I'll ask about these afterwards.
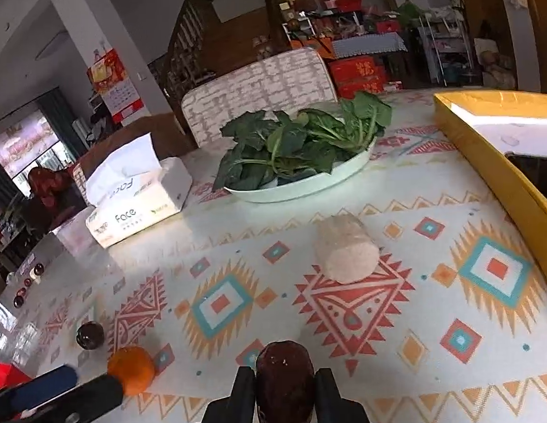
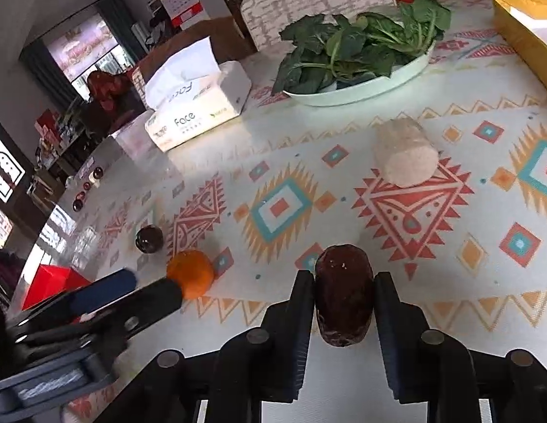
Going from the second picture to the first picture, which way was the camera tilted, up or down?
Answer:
Up
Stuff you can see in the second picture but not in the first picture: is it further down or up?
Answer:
Down
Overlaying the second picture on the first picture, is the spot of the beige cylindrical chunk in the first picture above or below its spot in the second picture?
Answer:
Below
